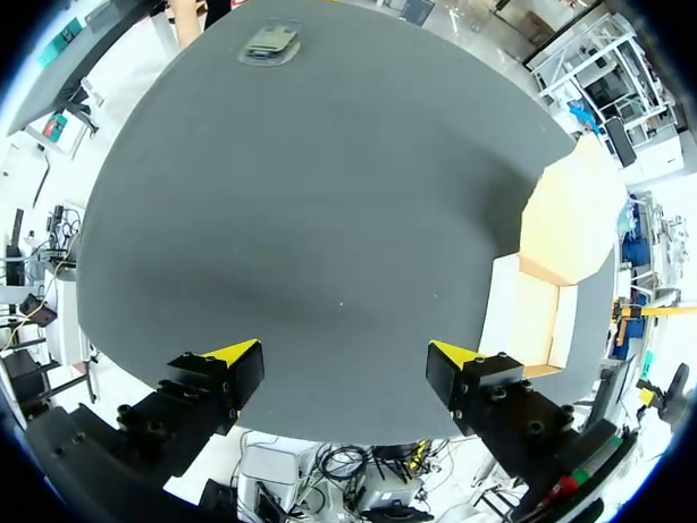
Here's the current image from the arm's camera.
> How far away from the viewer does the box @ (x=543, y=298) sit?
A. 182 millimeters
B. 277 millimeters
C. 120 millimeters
B
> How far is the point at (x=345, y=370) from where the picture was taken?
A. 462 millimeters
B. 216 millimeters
B
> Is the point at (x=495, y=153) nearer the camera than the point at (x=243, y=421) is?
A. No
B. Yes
A
